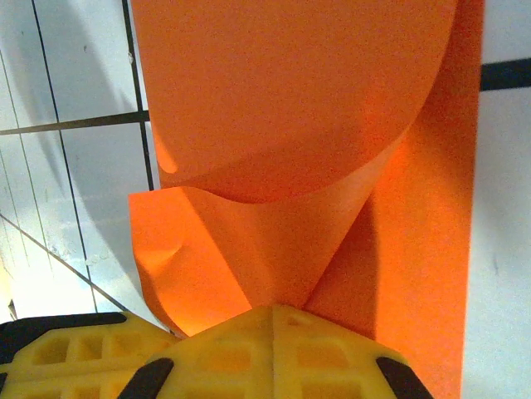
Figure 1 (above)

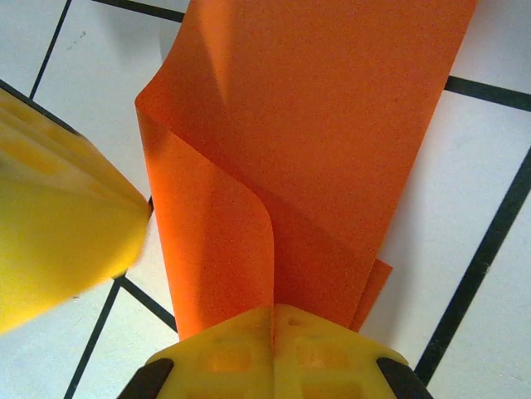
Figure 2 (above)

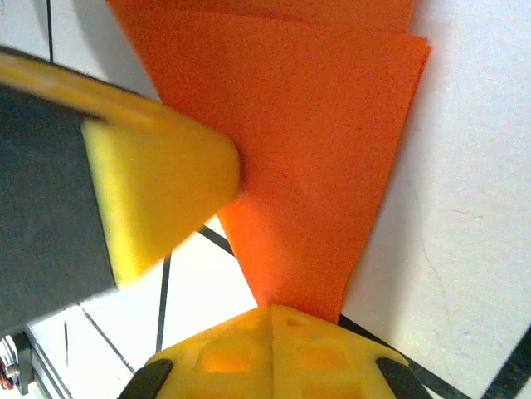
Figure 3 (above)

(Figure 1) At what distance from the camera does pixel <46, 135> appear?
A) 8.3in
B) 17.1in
A
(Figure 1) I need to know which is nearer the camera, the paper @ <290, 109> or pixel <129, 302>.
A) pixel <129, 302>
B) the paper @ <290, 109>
B
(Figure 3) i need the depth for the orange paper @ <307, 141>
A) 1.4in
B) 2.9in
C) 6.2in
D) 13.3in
B
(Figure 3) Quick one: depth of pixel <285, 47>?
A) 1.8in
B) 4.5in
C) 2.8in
C
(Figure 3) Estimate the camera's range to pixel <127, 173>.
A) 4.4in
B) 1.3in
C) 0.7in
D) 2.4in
D
